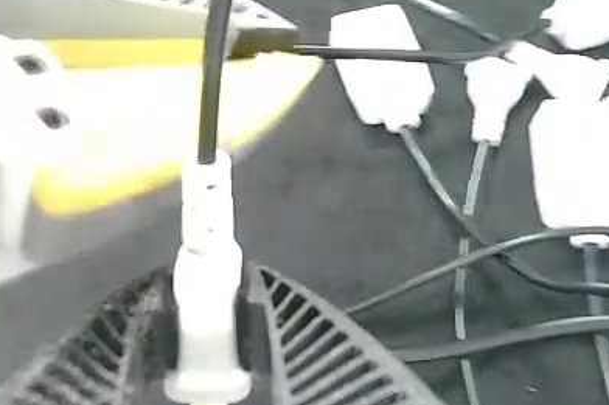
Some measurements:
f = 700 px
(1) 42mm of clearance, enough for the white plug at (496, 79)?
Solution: yep
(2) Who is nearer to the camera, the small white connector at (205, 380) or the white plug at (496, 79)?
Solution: the small white connector
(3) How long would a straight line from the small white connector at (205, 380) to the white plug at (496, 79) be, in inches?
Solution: 8.6in
